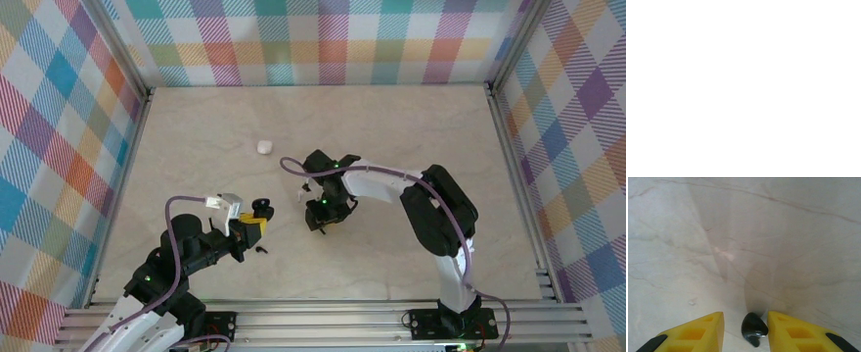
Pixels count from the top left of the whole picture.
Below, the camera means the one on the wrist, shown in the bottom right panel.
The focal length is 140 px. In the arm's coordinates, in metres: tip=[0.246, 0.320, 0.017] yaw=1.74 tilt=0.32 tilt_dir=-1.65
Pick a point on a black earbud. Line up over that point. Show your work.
Black earbud: at (753, 327)
Spot straight below the gripper: (745, 319)
Gap right in the picture ≈ 0.007 m
Gap up in the picture ≈ 0.001 m
Picture right, in the arm's axes = (cos(yaw), sin(yaw)) = (cos(1.74), sin(1.74)) = (-0.168, 0.986)
Picture up, in the arm's axes = (-sin(yaw), cos(yaw)) = (-0.986, -0.168)
Move = gap right · picture right + gap up · picture up = 0.007 · (-0.168, 0.986) + 0.001 · (-0.986, -0.168) = (-0.002, 0.007) m
Goal = tip + move = (0.246, 0.320) + (-0.002, 0.007) = (0.244, 0.327) m
Length of the move = √((-0.002)² + 0.007²) = 0.007 m
Lined up to begin with (within 0.02 m)? 0.007 < 0.02, so yes
